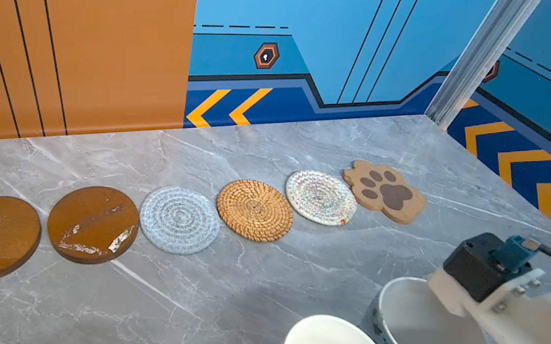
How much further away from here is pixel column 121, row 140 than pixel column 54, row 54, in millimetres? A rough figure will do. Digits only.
76
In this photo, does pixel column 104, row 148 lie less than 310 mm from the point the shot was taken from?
No
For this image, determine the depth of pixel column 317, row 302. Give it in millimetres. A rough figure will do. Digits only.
411
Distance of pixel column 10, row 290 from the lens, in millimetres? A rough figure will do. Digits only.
295
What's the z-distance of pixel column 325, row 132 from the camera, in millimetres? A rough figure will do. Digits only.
688
